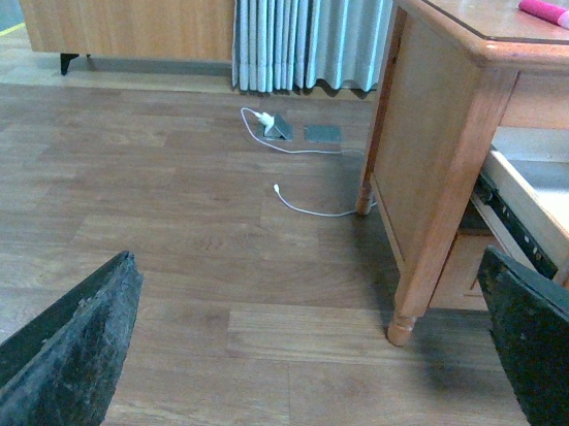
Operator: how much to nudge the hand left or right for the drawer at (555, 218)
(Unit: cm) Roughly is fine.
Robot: Lining my fingers up with the drawer at (555, 218) takes a sideways move of 26 centimeters right.
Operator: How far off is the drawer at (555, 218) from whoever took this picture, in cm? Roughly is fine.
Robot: The distance between the lens and the drawer at (555, 218) is 38 centimeters.
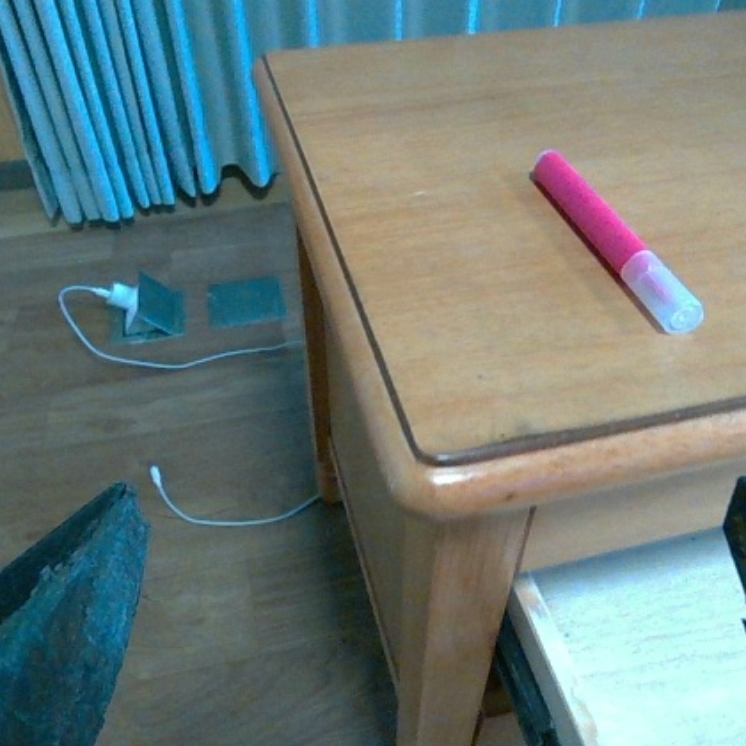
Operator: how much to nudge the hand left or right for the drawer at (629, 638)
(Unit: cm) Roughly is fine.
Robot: Lining my fingers up with the drawer at (629, 638) takes a sideways move of 14 centimeters right.
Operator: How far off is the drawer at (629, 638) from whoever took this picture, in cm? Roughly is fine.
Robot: The distance between the lens and the drawer at (629, 638) is 38 centimeters.
